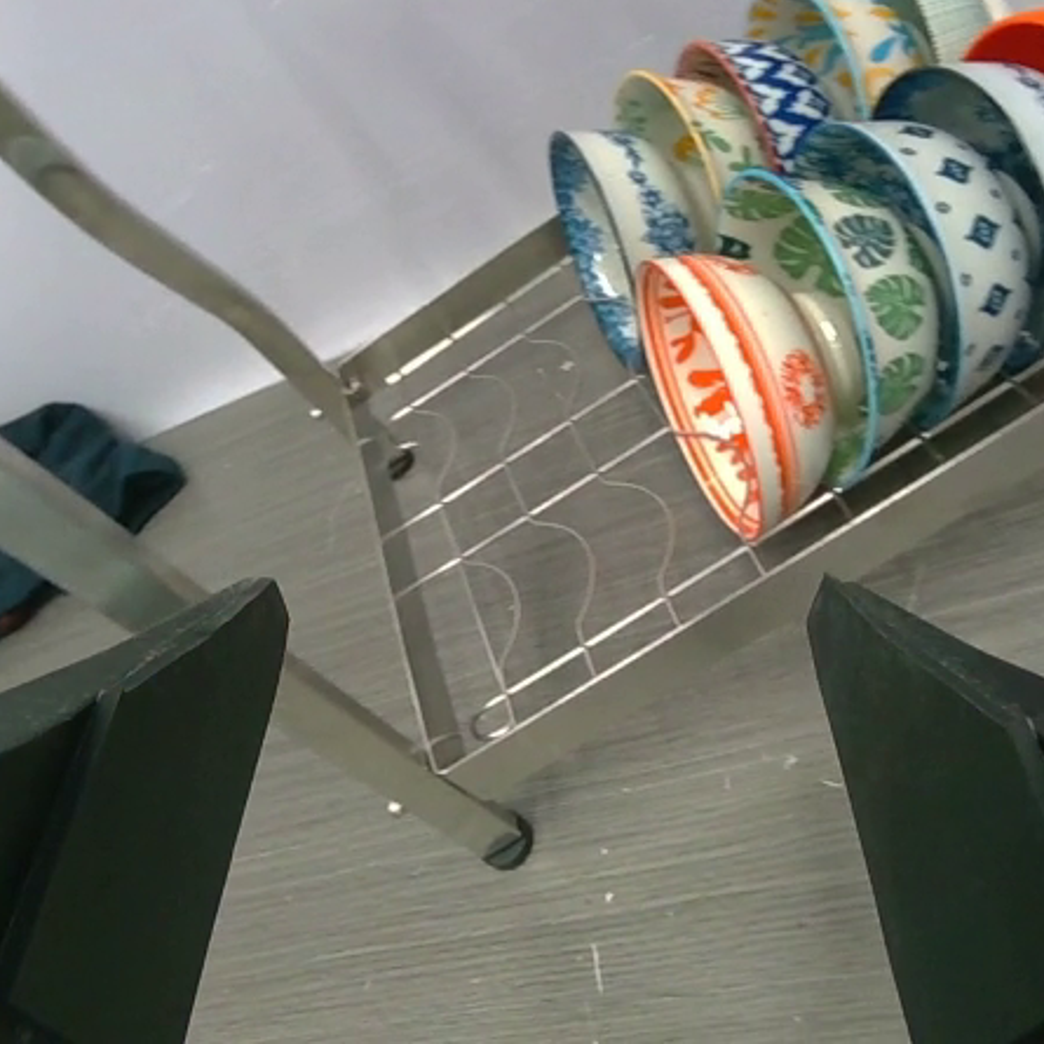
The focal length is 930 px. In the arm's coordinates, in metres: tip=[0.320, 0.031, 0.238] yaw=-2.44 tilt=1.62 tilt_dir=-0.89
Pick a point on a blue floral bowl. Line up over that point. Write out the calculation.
Blue floral bowl: at (1017, 116)
Going straight down, the gripper lands at: (882, 967)
Offset right in the picture ≈ 0.125 m
Offset up in the picture ≈ 0.196 m
Picture right, in the arm's axes = (cos(yaw), sin(yaw)) = (cos(-2.44), sin(-2.44)) = (-0.764, -0.645)
Picture up, in the arm's axes = (-sin(yaw), cos(yaw)) = (0.645, -0.764)
Move = offset right * picture right + offset up * picture up = 0.125 * (-0.764, -0.645) + 0.196 * (0.645, -0.764) = (0.031, -0.230) m
New position = tip + move = (0.320, 0.031) + (0.031, -0.230) = (0.351, -0.199) m
Distance to move = sqrt(0.031^2 + (-0.230)^2) = 0.232 m
Lined up before moving (within 0.02 m)? 0.232 >= 0.02, so no
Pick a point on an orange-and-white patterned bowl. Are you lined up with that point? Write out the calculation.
Orange-and-white patterned bowl: at (735, 362)
Going straight down, the gripper lands at: (882, 967)
Offset right in the picture ≈ 0.020 m (as if seen from straight overhead; perspective puts the point's pixel left of the landing spot)
Offset up in the picture ≈ 0.147 m
Picture right, in the arm's axes = (cos(yaw), sin(yaw)) = (cos(-2.44), sin(-2.44)) = (-0.764, -0.645)
Picture up, in the arm's axes = (-sin(yaw), cos(yaw)) = (0.645, -0.764)
Move = offset right * picture right + offset up * picture up = 0.020 * (-0.764, -0.645) + 0.147 * (0.645, -0.764) = (0.080, -0.125) m
New position = tip + move = (0.320, 0.031) + (0.080, -0.125) = (0.400, -0.094) m
Distance to move = sqrt(0.080^2 + (-0.125)^2) = 0.148 m
Lined up (within 0.02 m)? 0.148 >= 0.02, so no
